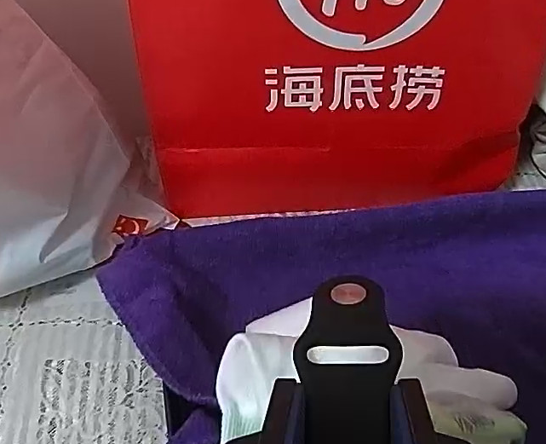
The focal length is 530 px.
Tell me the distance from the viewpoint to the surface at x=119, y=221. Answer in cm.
30.5 centimeters.
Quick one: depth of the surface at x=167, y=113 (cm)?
28.1 centimeters.
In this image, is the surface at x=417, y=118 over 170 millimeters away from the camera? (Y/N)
Y.
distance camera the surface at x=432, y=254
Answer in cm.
29.0 centimeters.
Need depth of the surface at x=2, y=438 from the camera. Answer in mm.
220 millimeters.
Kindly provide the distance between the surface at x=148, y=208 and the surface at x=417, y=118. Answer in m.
0.172 meters.
